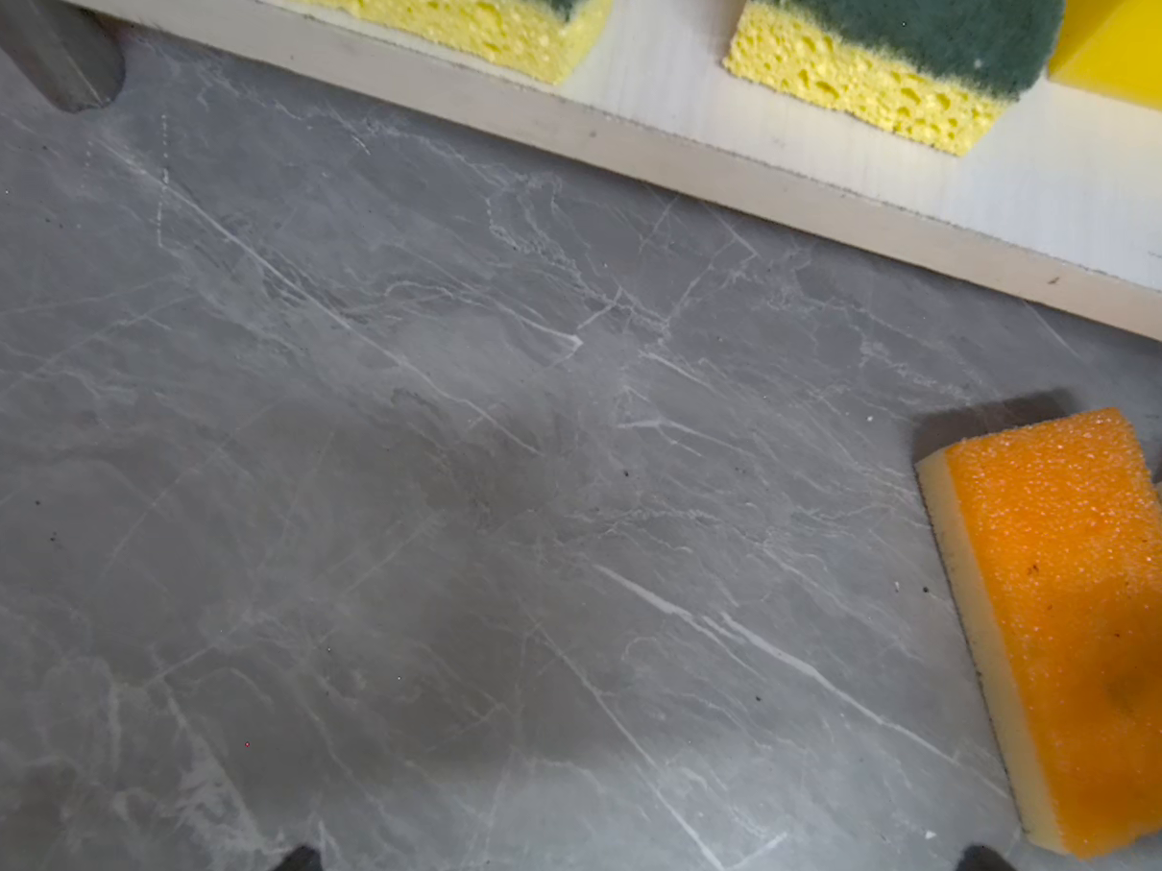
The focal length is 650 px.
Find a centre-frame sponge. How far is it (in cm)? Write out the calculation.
Position in the image: (907, 39)
Opposite edges: (728, 54), (1050, 54)
Apparent span = 1050 - 728 = 322 px
Physical span ≈ 7.0 cm
Depth = focal length * physical span / apparent span = 650 * 7.0 / 322 = 14.1 cm
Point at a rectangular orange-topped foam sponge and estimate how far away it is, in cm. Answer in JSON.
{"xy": [1124, 743], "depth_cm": 18.9}
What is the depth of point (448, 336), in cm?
19.5
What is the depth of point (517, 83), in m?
0.141
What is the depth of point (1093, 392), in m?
0.236
